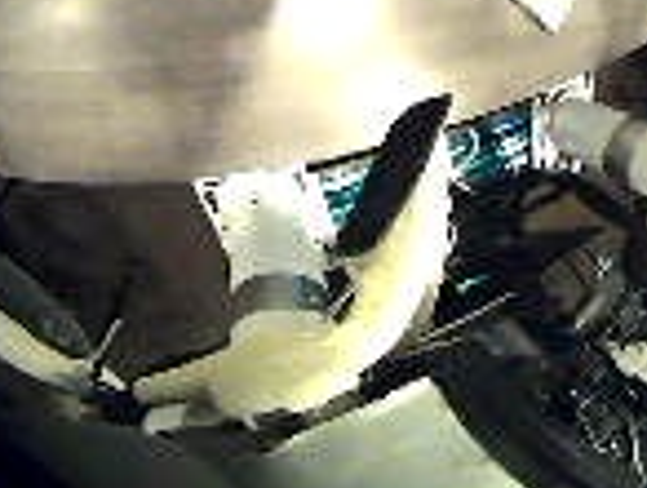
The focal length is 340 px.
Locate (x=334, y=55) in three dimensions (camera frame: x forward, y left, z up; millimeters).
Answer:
(244, -3, 142)

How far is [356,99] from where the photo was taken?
273 millimetres

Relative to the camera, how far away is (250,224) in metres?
0.41

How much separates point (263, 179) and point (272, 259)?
0.317 feet

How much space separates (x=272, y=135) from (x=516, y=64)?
248mm

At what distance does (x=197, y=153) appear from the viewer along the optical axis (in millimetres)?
290

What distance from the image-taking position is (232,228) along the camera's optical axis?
1.384 feet

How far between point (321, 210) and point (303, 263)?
10.1 centimetres

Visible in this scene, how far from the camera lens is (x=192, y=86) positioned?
250 millimetres

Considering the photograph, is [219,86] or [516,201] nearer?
[219,86]

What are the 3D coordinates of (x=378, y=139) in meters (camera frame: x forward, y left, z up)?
(0.304, -0.049, 0.091)

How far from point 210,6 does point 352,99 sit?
13.7 cm

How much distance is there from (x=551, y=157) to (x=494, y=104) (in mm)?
251

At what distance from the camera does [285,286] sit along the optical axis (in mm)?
338

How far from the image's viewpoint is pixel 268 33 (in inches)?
8.92

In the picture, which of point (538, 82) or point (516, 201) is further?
point (516, 201)

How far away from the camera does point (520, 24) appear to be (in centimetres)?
24.1

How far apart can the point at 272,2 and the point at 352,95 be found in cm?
10.2

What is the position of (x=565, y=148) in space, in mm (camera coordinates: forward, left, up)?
(417, -345, 100)

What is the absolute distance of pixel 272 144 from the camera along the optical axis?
11.48 inches
